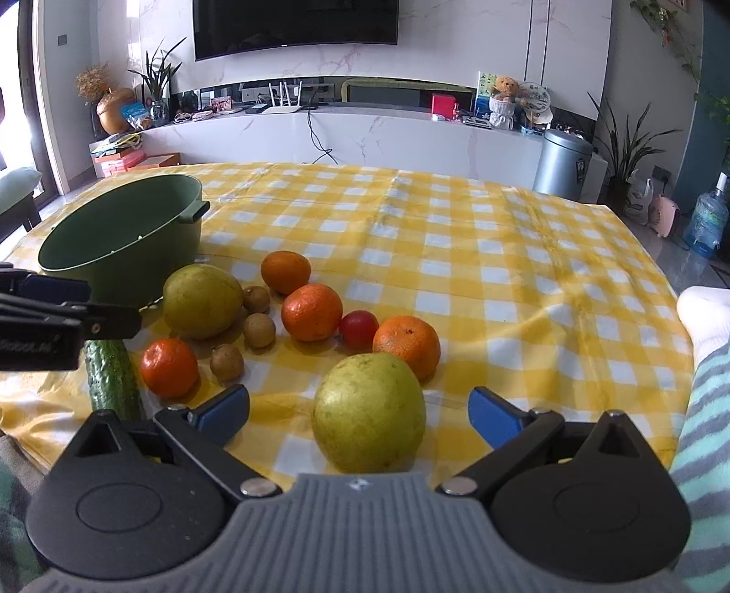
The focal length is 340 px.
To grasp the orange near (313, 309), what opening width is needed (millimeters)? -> 45
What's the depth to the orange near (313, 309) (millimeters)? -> 240
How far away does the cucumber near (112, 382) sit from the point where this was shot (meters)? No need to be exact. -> 0.18
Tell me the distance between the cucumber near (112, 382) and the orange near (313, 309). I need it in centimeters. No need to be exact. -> 15
